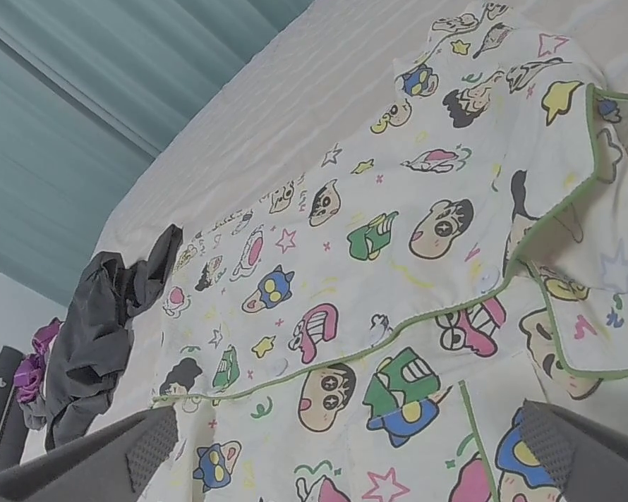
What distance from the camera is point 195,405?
0.331 meters

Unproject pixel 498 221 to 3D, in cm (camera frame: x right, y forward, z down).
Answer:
(10.2, 18.6, -1.6)

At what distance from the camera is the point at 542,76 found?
146mm

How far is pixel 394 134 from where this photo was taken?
1.021ft

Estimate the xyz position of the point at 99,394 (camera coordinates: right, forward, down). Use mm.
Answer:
(-335, 507, 224)

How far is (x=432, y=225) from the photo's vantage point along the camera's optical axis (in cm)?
22.4

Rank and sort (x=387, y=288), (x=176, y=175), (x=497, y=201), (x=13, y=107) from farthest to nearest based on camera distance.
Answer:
(x=13, y=107) > (x=176, y=175) > (x=387, y=288) > (x=497, y=201)

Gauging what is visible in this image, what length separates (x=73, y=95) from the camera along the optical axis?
1446 millimetres

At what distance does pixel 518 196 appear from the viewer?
15.4cm

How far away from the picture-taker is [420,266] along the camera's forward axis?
0.701 feet

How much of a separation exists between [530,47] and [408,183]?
13.3 centimetres

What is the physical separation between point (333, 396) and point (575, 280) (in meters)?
0.163

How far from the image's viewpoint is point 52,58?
1.317m

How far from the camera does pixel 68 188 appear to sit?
179.8 cm

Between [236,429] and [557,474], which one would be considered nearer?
[557,474]

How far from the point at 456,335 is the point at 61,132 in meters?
2.028

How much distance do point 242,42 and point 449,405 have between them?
1.605 meters

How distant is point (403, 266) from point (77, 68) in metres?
1.807

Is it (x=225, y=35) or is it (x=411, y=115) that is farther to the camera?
(x=225, y=35)

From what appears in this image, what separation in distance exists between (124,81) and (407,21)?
1.474 metres

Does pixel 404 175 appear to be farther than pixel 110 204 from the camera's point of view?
No

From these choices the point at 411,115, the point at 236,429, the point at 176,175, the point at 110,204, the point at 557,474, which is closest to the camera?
the point at 557,474

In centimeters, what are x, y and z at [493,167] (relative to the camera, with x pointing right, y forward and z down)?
(11.3, 21.0, -5.2)
